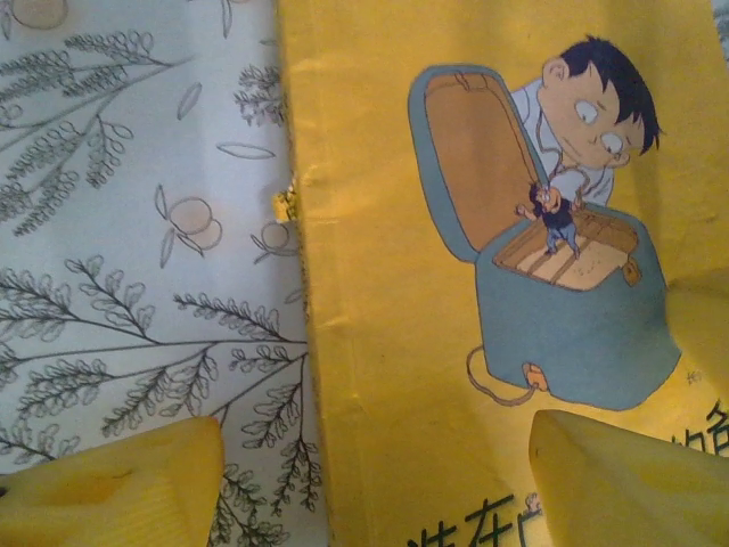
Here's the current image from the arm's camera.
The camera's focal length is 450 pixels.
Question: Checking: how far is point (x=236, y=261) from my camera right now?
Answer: About 10.8 cm.

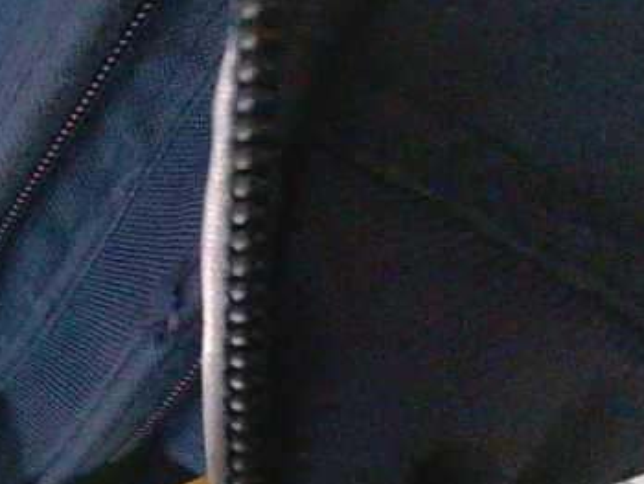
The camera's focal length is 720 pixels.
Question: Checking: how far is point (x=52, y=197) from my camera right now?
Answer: About 12.8 cm.

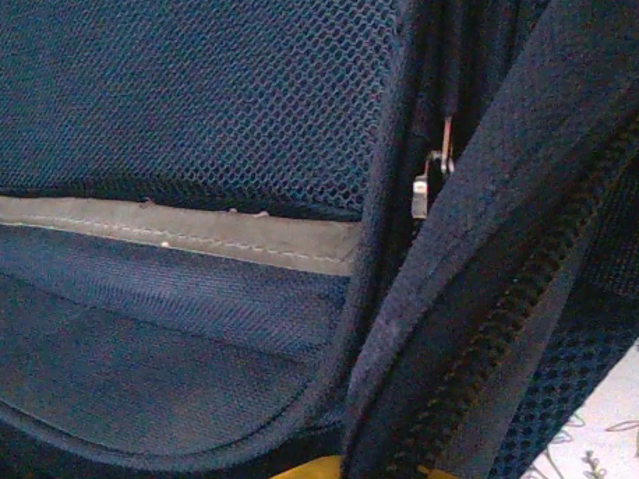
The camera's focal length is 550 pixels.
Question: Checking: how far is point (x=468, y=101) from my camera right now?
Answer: About 11.8 cm.

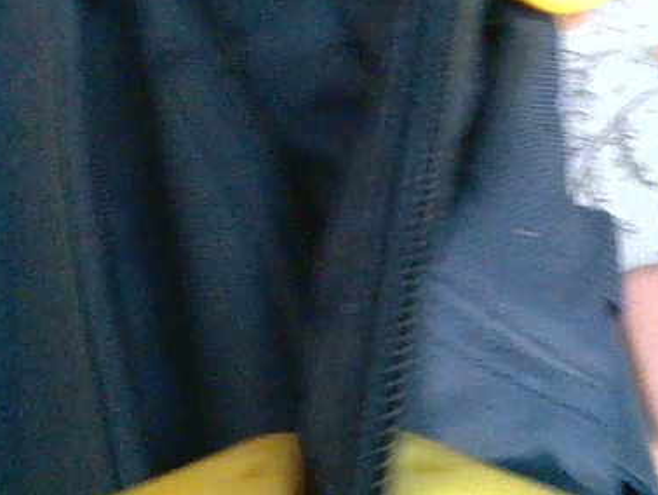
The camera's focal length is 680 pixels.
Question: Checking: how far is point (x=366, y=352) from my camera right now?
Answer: About 7.5 cm.

